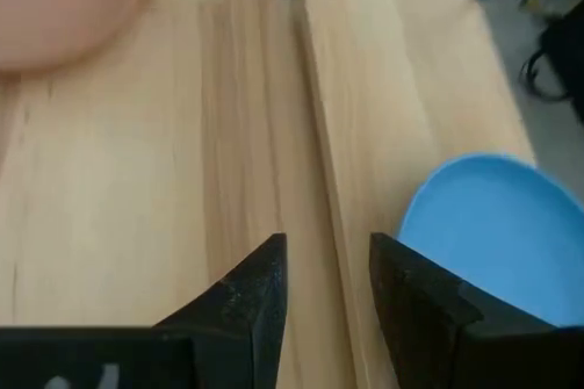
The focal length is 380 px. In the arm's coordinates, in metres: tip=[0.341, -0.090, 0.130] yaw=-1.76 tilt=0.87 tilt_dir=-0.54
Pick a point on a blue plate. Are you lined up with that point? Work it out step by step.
Blue plate: pixel (497, 224)
Where the gripper would land if it went straight down: (230, 303)
Error right in the image ≈ 0.162 m
Error up in the image ≈ 0.050 m
Image right, in the arm's axes = (cos(yaw), sin(yaw)) = (cos(-1.76), sin(-1.76)) = (-0.188, -0.982)
Image up, in the arm's axes = (-sin(yaw), cos(yaw)) = (0.982, -0.188)
Move = error right × image right + error up × image up = 0.162 × (-0.188, -0.982) + 0.050 × (0.982, -0.188) = (0.019, -0.168) m
New position = tip + move = (0.341, -0.090) + (0.019, -0.168) = (0.360, -0.258) m
Length of the move = √(0.019² + (-0.168)²) = 0.169 m
Lined up (within 0.02 m)? 0.169 ≥ 0.02, so no
